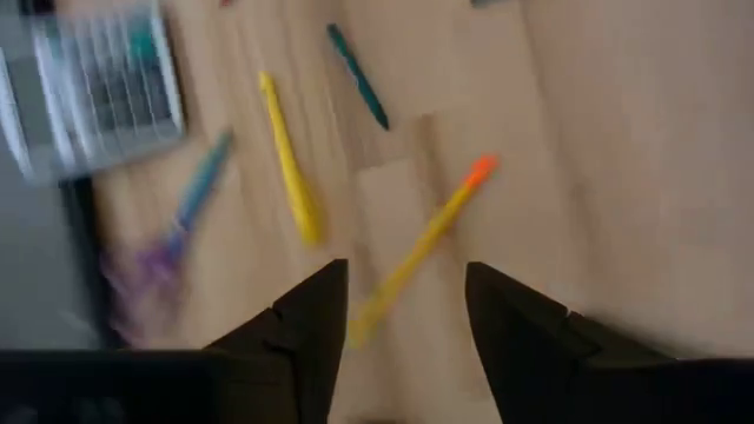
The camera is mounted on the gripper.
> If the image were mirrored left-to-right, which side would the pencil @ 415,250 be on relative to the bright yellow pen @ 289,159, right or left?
left
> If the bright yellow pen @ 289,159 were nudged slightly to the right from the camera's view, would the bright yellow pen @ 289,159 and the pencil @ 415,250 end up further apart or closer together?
closer together
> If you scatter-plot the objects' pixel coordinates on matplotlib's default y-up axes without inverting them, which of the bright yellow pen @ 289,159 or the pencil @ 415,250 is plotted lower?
the bright yellow pen
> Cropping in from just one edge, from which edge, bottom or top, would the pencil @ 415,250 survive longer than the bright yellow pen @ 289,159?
top
